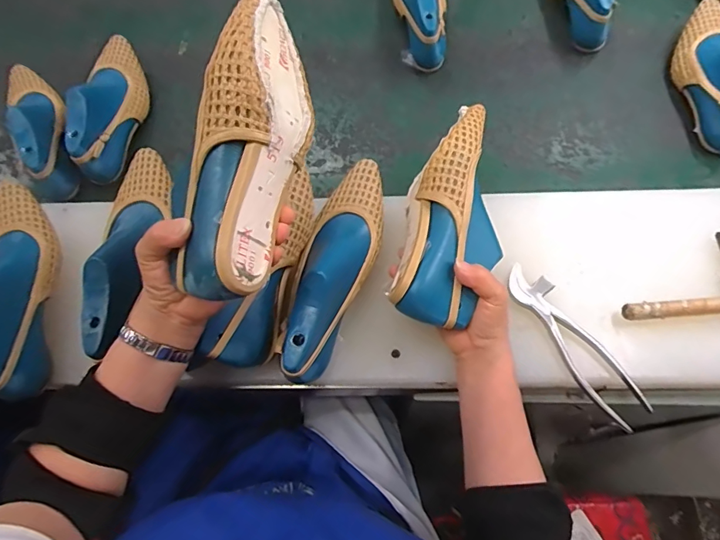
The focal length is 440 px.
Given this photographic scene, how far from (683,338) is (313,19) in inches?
29.28

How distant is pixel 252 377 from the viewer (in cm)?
47.7

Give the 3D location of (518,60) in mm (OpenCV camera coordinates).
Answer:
(261, -343, 716)

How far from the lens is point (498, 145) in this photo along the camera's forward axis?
24.58 inches

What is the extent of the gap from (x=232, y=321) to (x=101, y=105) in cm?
42.8

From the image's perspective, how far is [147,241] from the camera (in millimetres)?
334

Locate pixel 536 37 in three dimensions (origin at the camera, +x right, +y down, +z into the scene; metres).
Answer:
(0.296, -0.389, 0.731)

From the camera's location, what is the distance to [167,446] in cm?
50.6

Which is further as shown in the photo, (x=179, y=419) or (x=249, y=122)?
(x=179, y=419)

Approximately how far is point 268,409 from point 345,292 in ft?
0.73

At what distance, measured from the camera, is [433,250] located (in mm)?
429

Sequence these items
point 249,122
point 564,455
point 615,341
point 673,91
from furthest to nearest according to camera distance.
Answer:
point 564,455 → point 673,91 → point 615,341 → point 249,122

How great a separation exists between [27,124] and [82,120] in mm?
74

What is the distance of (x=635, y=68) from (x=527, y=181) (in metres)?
0.29

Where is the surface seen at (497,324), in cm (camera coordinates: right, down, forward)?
(13.3, 5.2, 42.0)

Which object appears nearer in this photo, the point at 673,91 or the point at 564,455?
the point at 673,91

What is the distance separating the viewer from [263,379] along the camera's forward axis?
0.48m

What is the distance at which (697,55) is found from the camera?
63.7 cm

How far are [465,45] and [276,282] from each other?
54.8cm

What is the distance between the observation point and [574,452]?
1.06 meters

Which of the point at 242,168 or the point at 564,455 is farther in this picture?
the point at 564,455

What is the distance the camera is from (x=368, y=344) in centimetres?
48.0

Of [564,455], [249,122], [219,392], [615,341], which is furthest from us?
[564,455]
